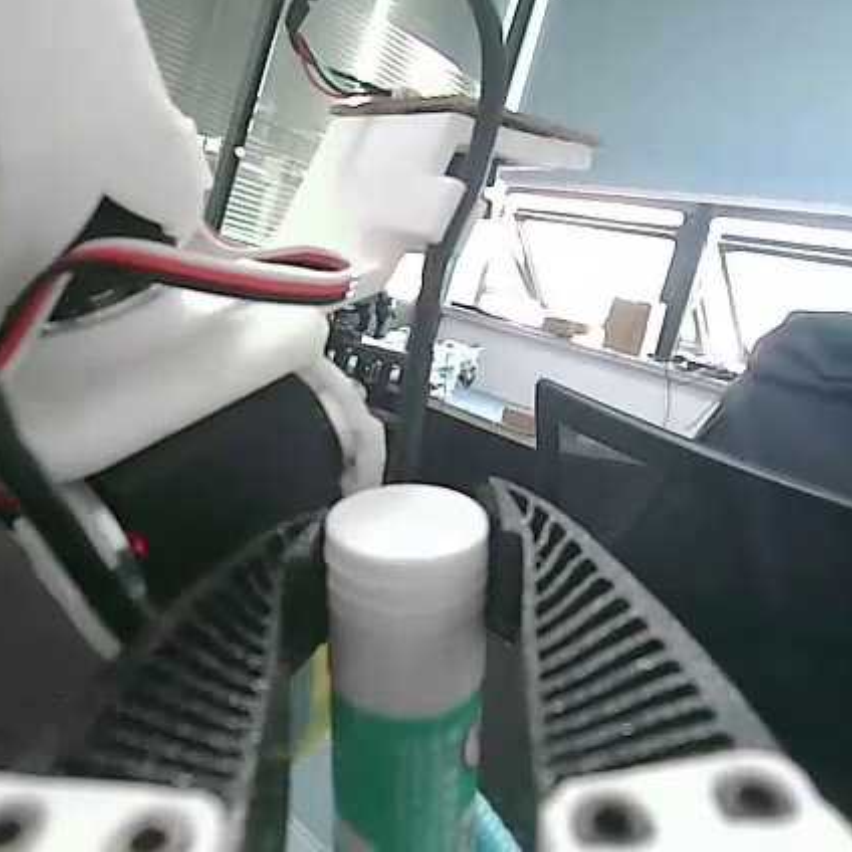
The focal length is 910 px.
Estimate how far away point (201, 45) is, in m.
3.044
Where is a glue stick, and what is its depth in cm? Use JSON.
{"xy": [406, 694], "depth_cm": 12.0}
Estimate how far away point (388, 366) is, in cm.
233.6
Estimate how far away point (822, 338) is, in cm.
90.4
